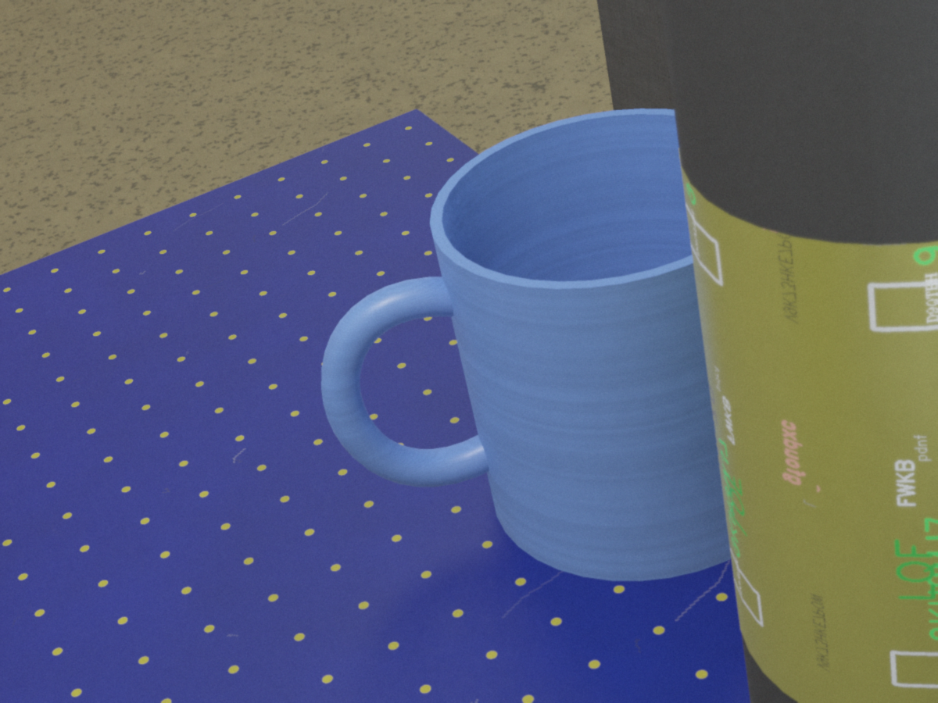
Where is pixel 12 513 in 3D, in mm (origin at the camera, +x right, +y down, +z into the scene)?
(-136, 48, 496)

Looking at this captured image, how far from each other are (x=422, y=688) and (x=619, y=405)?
0.085 m

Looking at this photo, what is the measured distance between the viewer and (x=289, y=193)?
633 mm

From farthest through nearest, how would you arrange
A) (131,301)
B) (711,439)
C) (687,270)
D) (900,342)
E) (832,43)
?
(131,301) → (711,439) → (687,270) → (900,342) → (832,43)

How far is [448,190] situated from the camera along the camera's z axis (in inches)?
16.66

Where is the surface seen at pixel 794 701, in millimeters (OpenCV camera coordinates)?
(64, 69, 329)

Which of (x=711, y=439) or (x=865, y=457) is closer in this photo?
(x=865, y=457)

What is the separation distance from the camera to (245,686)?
41.8 centimetres

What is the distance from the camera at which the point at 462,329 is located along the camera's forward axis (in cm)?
40.9

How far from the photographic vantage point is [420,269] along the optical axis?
0.569m

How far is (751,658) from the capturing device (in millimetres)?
341

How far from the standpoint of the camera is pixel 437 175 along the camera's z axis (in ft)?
2.044

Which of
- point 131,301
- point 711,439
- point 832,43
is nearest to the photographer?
point 832,43

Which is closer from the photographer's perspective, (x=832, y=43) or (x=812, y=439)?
(x=832, y=43)

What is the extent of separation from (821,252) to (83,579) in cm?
27.3

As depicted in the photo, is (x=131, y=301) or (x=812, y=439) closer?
(x=812, y=439)

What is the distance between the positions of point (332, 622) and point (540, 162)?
0.133 m

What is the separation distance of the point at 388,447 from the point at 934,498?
180 mm

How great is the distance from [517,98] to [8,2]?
1.209m

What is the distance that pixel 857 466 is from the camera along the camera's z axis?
28.1 centimetres

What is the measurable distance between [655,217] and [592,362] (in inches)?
3.28

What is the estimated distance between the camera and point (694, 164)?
275mm

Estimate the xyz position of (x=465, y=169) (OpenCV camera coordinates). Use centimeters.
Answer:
(-0.1, -4.7, 43.1)
